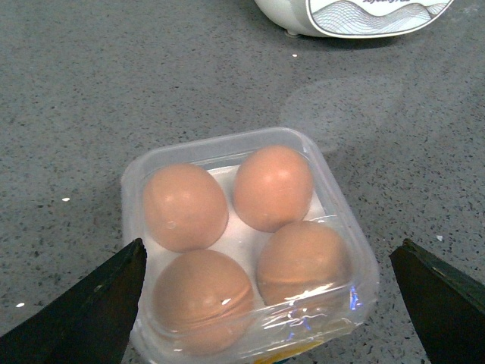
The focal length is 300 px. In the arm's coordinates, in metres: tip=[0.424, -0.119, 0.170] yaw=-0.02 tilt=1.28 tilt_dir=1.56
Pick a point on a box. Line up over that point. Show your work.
Box: at (289, 318)
Spot straight below the gripper: (264, 285)
Offset right in the image: about 0.010 m
Offset up in the image: about -0.011 m
Image right, in the arm's axes = (cos(yaw), sin(yaw)) = (cos(-0.02), sin(-0.02)) = (1.000, -0.020)
Image up, in the arm's axes = (-sin(yaw), cos(yaw)) = (0.020, 1.000)
Move = offset right * image right + offset up * image up = 0.010 * (1.000, -0.020) + (-0.011) * (0.020, 1.000) = (0.010, -0.011) m
Goal = tip + move = (0.424, -0.119) + (0.010, -0.011) = (0.434, -0.130) m
Length of the move = sqrt(0.010^2 + (-0.011)^2) = 0.015 m
Lined up to begin with (within 0.02 m)? 0.015 < 0.02, so yes
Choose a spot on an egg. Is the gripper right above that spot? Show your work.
Egg: at (273, 181)
Spot straight below the gripper: (264, 285)
Offset right in the image: about 0.006 m
Offset up in the image: about 0.043 m
Image right, in the arm's axes = (cos(yaw), sin(yaw)) = (cos(-0.02), sin(-0.02)) = (1.000, -0.020)
Image up, in the arm's axes = (-sin(yaw), cos(yaw)) = (0.020, 1.000)
Move = offset right * image right + offset up * image up = 0.006 * (1.000, -0.020) + 0.043 * (0.020, 1.000) = (0.007, 0.043) m
Goal = tip + move = (0.424, -0.119) + (0.007, 0.043) = (0.431, -0.076) m
Length of the move = sqrt(0.007^2 + 0.043^2) = 0.044 m
Lined up (within 0.02 m)? 0.044 >= 0.02, so no
